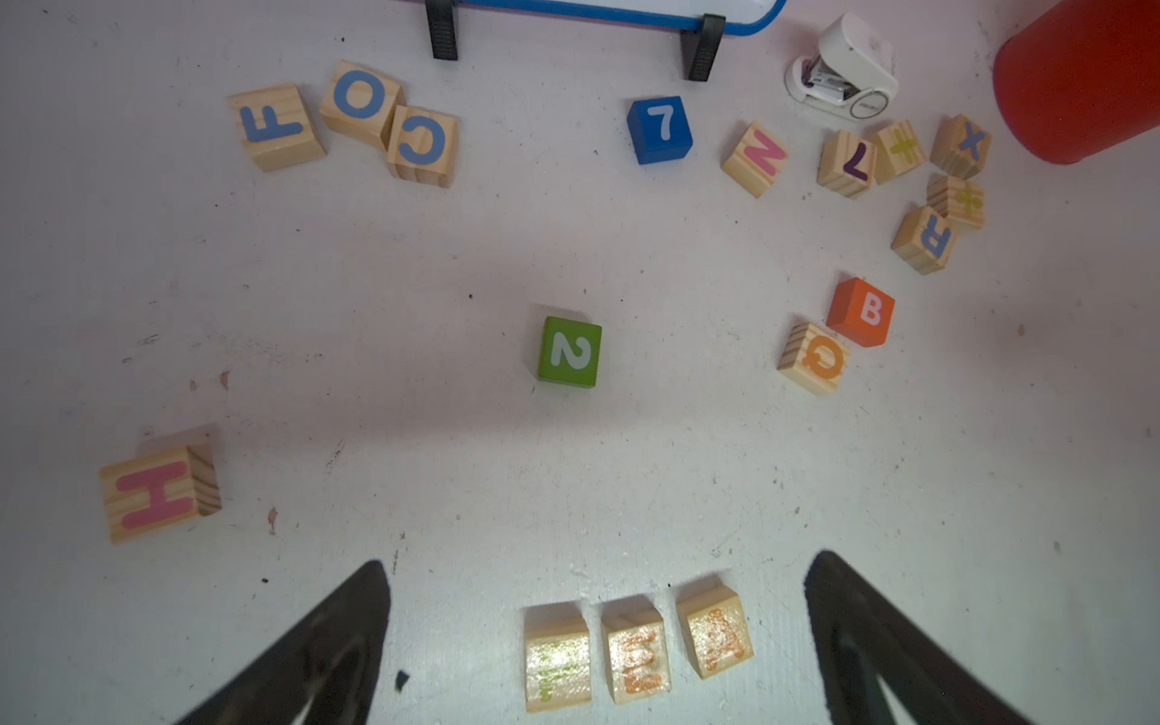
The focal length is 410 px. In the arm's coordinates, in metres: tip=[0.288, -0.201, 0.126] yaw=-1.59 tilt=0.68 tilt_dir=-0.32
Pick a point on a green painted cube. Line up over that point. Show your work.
Green painted cube: at (570, 351)
Going straight down, the gripper lands at: (528, 505)
Gap right in the picture ≈ 0.018 m
Gap up in the picture ≈ 0.071 m
Picture right, in the arm's axes = (cos(yaw), sin(yaw)) = (cos(-1.59), sin(-1.59)) = (-0.019, -1.000)
Picture up, in the arm's axes = (-sin(yaw), cos(yaw)) = (1.000, -0.019)
Move = gap right * picture right + gap up * picture up = 0.018 * (-0.019, -1.000) + 0.071 * (1.000, -0.019) = (0.071, -0.019) m
Goal = tip + move = (0.288, -0.201) + (0.071, -0.019) = (0.359, -0.220) m
Distance to move = sqrt(0.071^2 + (-0.019)^2) = 0.073 m
Lined up before moving (within 0.02 m)? 0.073 >= 0.02, so no
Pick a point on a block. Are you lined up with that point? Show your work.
Block: at (275, 127)
Going straight down, the gripper lands at: (528, 505)
Gap right in the picture ≈ -0.123 m
Gap up in the picture ≈ 0.167 m
Picture right, in the arm's axes = (cos(yaw), sin(yaw)) = (cos(-1.59), sin(-1.59)) = (-0.019, -1.000)
Picture up, in the arm's axes = (-sin(yaw), cos(yaw)) = (1.000, -0.019)
Move = gap right * picture right + gap up * picture up = -0.123 * (-0.019, -1.000) + 0.167 * (1.000, -0.019) = (0.169, 0.120) m
Goal = tip + move = (0.288, -0.201) + (0.169, 0.120) = (0.457, -0.081) m
Distance to move = sqrt(0.169^2 + 0.120^2) = 0.207 m
Lined up (within 0.02 m)? 0.207 >= 0.02, so no
